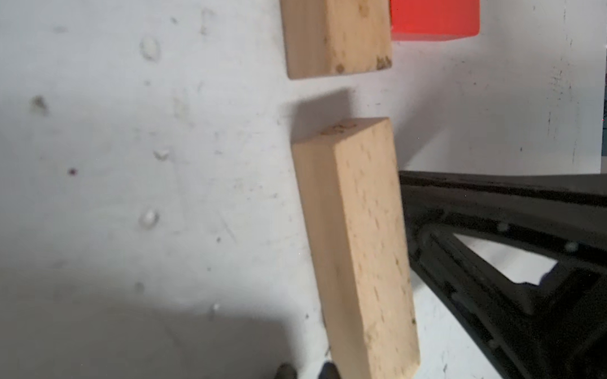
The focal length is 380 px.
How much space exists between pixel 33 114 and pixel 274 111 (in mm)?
47

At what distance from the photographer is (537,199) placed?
4.03 inches

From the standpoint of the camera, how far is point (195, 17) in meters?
0.071

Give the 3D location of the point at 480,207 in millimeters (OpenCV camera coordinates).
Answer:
(47, 4, 102)

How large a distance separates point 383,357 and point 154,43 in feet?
0.302

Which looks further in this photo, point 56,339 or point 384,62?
point 384,62

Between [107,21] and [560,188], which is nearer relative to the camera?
[107,21]

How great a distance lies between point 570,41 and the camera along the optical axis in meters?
0.303

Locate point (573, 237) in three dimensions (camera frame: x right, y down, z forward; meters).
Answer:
(0.065, 0.011, 0.092)

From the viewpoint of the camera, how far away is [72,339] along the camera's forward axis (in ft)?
0.211

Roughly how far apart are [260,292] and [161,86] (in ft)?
0.162

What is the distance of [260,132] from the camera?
0.283ft

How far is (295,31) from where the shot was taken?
0.278 feet

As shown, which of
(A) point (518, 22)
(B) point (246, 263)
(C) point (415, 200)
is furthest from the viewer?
(A) point (518, 22)

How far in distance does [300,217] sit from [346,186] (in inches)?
0.66

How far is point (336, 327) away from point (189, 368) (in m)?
0.042

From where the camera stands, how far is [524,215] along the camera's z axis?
97 mm

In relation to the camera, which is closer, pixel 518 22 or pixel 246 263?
pixel 246 263

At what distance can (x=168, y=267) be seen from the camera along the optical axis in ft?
0.244

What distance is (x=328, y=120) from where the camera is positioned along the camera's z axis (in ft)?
0.338

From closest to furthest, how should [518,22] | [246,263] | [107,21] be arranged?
[107,21] < [246,263] < [518,22]

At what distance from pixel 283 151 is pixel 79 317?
2.02 inches

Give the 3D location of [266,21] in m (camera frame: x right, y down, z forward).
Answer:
(-0.008, -0.036, 0.084)
